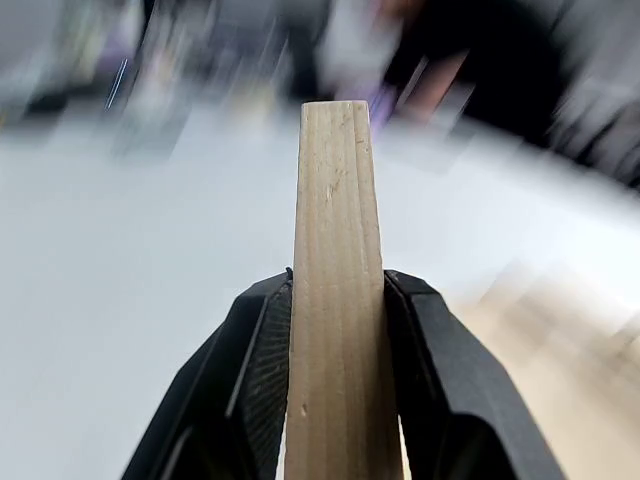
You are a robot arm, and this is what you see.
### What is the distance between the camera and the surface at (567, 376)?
0.239 metres

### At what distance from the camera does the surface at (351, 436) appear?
0.073 metres

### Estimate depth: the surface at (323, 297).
0.087 metres

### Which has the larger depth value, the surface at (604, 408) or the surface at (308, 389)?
the surface at (604, 408)

